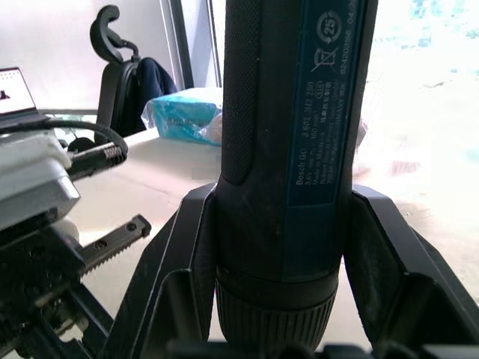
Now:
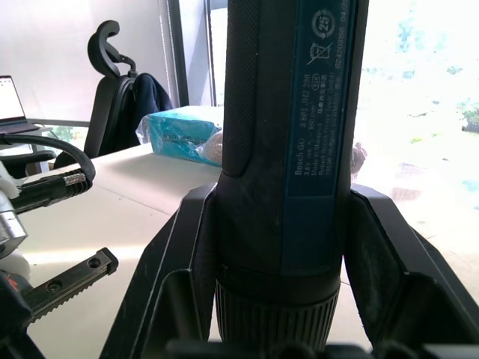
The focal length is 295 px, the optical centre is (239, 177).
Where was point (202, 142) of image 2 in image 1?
[206, 124]
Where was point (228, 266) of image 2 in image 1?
on the gripper
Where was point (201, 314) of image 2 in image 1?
on the gripper
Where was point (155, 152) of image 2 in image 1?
[161, 136]
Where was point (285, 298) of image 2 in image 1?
moved
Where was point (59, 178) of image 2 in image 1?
moved
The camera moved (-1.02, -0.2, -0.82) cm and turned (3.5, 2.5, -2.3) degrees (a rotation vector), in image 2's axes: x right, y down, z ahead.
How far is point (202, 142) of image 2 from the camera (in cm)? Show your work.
Same point in image 1: (206, 124)
Lens distortion: small
With the camera's turn undone = (206, 124) rotated by (-3.5, -2.5, 2.3) degrees = (195, 141)
Parallax in x = 195 − 202 = -7 px, too small to triangulate
Depth ≈ 55.4 cm
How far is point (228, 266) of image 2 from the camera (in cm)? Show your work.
Same point in image 1: it moves with the camera, so can't triangulate
Depth ≈ 8.1 cm
